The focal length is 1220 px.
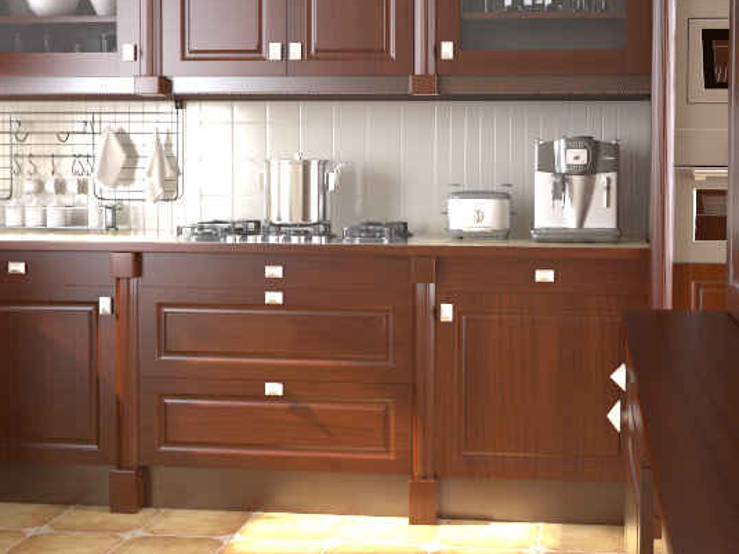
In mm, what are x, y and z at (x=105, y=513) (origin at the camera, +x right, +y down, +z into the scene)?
(-782, 700, 3747)

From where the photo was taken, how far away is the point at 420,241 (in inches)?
145

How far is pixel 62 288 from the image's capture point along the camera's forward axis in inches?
148

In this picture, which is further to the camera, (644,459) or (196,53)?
(196,53)

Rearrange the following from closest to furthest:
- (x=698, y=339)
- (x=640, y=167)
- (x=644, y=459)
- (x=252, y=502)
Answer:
1. (x=644, y=459)
2. (x=698, y=339)
3. (x=252, y=502)
4. (x=640, y=167)

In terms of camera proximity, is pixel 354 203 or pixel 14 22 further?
pixel 354 203

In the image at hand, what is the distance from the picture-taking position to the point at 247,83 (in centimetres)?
373

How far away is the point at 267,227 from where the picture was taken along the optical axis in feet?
12.6

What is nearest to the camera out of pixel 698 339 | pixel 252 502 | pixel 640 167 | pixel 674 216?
pixel 698 339

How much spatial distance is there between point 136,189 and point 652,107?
6.13ft

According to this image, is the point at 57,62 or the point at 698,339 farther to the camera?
the point at 57,62

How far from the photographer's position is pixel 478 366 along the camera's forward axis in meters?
3.55

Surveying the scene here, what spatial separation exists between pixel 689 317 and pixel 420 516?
5.73 ft

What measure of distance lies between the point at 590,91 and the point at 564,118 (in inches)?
18.0

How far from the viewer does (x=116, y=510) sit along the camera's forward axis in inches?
147

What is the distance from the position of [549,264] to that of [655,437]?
2380 mm

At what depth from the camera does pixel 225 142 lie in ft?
13.9

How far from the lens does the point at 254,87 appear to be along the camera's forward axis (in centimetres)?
373

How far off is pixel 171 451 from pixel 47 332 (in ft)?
1.71

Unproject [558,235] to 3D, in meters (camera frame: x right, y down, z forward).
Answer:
(0.56, -0.12, 3.59)

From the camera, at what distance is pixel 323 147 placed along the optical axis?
4162 millimetres

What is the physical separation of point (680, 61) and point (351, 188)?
1259mm

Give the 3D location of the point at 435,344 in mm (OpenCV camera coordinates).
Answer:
(194, 196, 3567)
